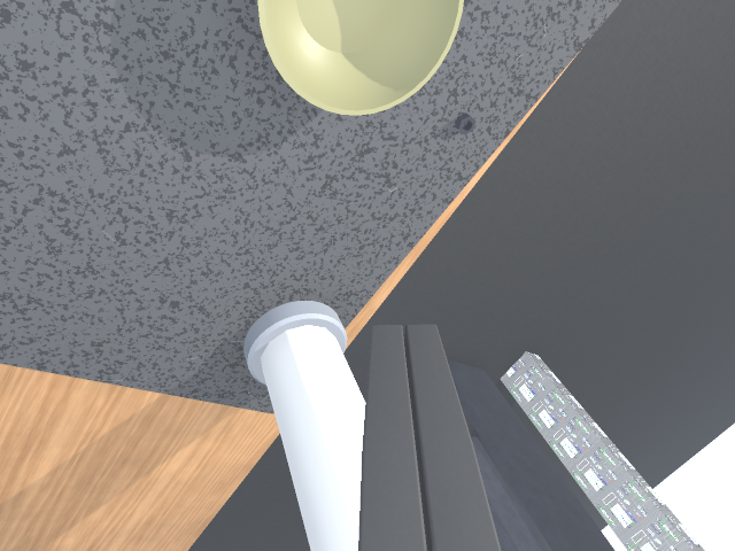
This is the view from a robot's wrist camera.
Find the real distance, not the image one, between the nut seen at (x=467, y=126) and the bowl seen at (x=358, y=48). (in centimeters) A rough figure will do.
That's roughly 11 cm.
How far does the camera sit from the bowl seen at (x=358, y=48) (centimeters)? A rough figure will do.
About 31 cm from the camera.
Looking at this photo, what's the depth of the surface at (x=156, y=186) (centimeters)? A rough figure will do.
Maybe 32 cm.
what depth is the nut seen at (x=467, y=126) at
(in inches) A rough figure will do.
Depth: 15 in.
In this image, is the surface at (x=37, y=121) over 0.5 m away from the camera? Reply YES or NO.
NO
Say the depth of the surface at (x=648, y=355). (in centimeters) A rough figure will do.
Looks like 248 cm.
